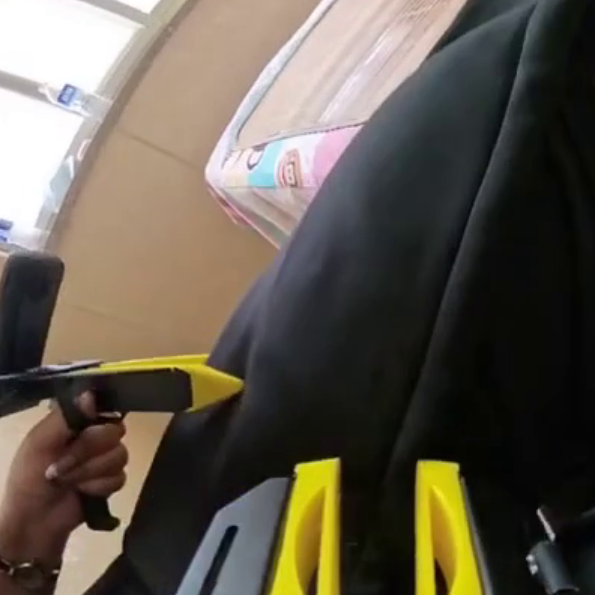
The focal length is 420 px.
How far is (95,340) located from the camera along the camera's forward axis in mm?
1421

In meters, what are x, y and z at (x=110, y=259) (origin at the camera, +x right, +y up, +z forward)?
(-0.607, 0.160, 1.382)

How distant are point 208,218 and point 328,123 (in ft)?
3.148

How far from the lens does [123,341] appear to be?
146.4 cm

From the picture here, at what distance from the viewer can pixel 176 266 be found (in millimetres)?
1463

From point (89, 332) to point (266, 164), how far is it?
3.353ft

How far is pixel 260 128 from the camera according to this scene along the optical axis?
79.5 centimetres

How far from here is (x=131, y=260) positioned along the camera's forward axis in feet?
4.614

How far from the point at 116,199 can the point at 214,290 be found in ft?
1.495

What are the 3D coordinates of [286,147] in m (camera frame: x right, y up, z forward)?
(-0.021, 0.223, 0.641)

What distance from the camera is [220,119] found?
1396 millimetres

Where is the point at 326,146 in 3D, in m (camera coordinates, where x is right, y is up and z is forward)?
(0.031, 0.189, 0.534)

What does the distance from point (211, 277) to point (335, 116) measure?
1.038 metres

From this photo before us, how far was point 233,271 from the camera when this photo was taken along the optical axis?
5.022 ft

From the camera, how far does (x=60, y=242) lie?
131.1 centimetres

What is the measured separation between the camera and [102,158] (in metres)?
1.306
